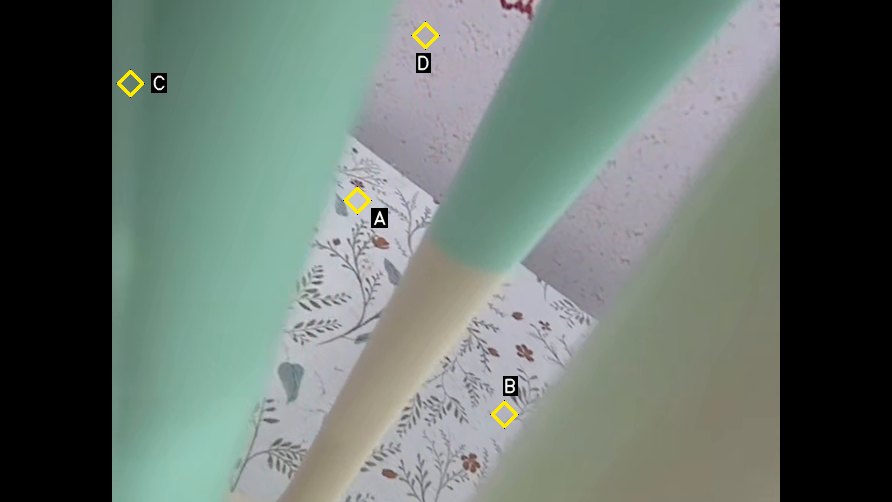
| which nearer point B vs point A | point B |
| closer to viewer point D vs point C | point C |
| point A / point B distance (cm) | 22.1 |
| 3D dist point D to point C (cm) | 64.1 |
